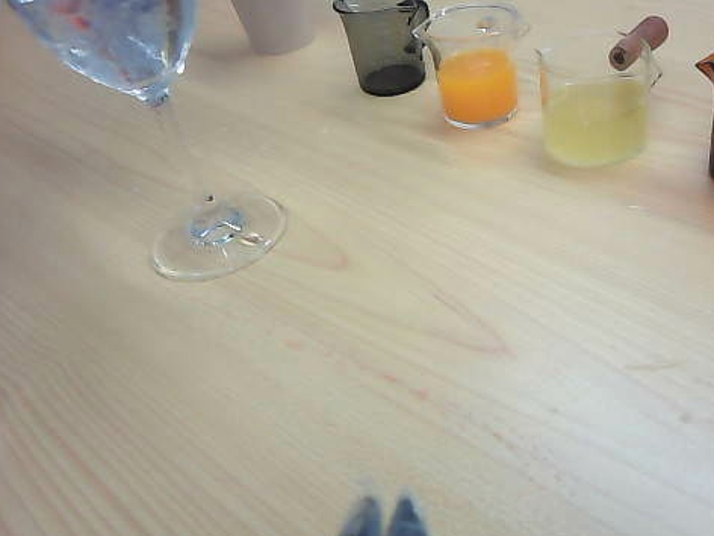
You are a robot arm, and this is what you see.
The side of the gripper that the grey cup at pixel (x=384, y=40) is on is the left.
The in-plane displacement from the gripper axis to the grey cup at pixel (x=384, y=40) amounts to 46 millimeters to the left and 46 millimeters down.
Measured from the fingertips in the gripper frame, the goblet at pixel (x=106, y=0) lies 134 millimeters to the left, 19 millimeters up and 220 millimeters forward.
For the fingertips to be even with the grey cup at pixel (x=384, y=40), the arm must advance 402 millimeters.
